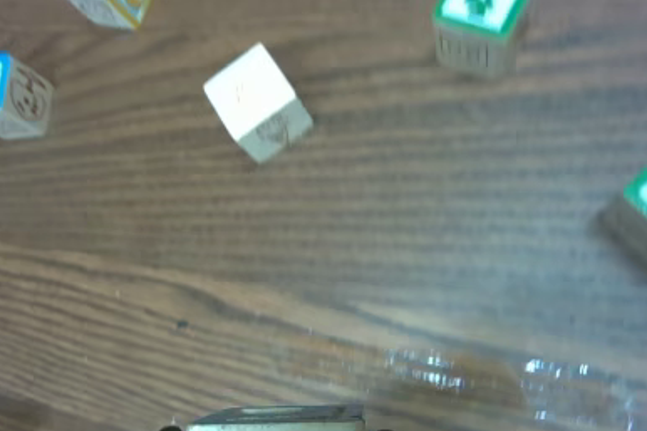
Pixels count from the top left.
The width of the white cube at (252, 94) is 3.0 centimeters.
